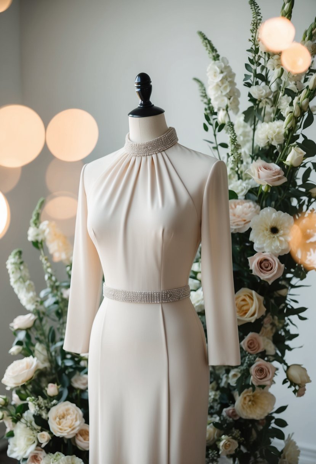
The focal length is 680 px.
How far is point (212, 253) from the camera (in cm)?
182.3
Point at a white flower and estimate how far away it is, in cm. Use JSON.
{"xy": [222, 86], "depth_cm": 212.3}
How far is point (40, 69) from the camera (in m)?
3.092
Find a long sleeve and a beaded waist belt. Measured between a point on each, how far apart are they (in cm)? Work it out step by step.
Long sleeve: at (217, 271), depth ~ 184.4 cm
Beaded waist belt: at (146, 294), depth ~ 177.9 cm
Gap across the image ~ 20.1 cm
Depth gap = 184.4 - 177.9 = 6.5 cm
Distance = sqrt(gap across the image**2 + depth gap**2) = sqrt(20.1**2 + 6.5**2) = 21.1 cm
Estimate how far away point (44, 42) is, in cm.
305.8
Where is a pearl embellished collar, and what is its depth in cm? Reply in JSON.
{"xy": [151, 144], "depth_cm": 183.9}
